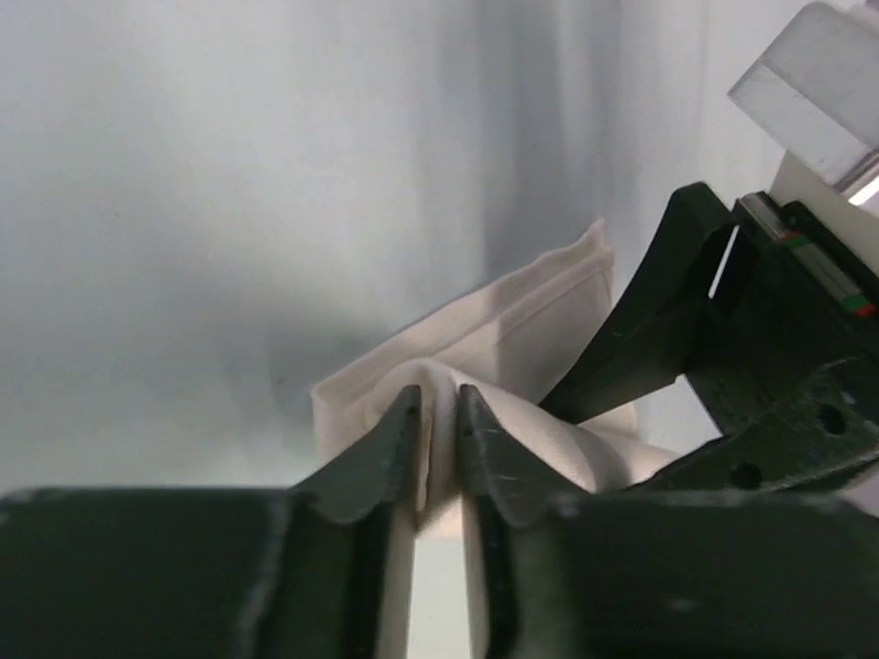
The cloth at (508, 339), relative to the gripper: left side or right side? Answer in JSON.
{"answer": "right"}

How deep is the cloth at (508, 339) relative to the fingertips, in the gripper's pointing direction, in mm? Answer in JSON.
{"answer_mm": 51}

